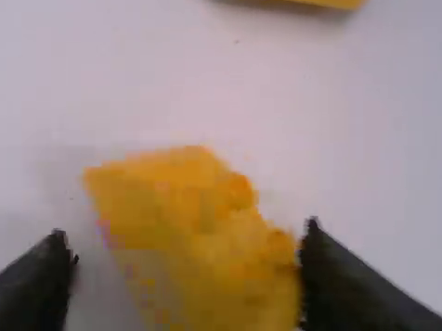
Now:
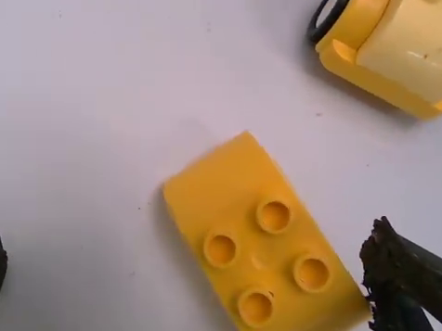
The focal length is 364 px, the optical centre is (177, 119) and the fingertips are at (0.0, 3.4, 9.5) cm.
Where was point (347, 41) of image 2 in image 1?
out of view
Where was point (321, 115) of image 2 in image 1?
[240, 40]
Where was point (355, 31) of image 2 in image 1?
out of view
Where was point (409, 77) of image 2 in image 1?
out of view
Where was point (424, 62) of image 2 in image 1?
out of view
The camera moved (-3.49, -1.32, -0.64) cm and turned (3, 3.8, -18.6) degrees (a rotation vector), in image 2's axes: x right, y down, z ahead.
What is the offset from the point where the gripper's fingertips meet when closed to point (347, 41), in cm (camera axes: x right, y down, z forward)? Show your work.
In image 1: out of view, so can't triangulate
Estimated depth ≈ 12.8 cm
Right of the camera = (x - centre x) × depth / focal length = (347 - 177) × 12.8 / 364 = 6.0 cm
Down from the camera = (y - centre y) × depth / focal length = (41 - 119) × 12.8 / 364 = -2.7 cm
Offset = (right, down, depth) - fingertips = (6.0, -2.7, 12.8) - (0.0, 3.4, 9.5) = (6.0, -6.1, 3.3) cm
Between the fingers? no
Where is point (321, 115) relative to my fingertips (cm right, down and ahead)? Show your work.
In image 1: (240, 40)
Lens distortion: small
With the camera's turn undone = (240, 40) rotated by (-3, -3.8, 18.6) degrees = (234, 80)
Parallax in x = 234 - 321 = -87 px
Pixels from centre = 234 - 177 = 57 px
Depth = (focal length × move right - pixels from centre × move ahead) / parallax = (364 × (-3.49) - 57 × (-0.64)) / (-87) = (-1270.36 - (-36.48)) / (-87) = -1233.88 / (-87) = 14.2 cm
Right of the camera = (x - centre x) × depth / focal length = (321 - 177) × 14.2 / 364 = 5.6 cm
Down from the camera = (y - centre y) × depth / focal length = (115 - 119) × 14.2 / 364 = -0.2 cm
Offset = (right, down, depth) - fingertips = (5.6, -0.2, 14.2) - (0.0, 3.4, 9.5) = (5.6, -3.6, 4.7) cm
Between the fingers? no
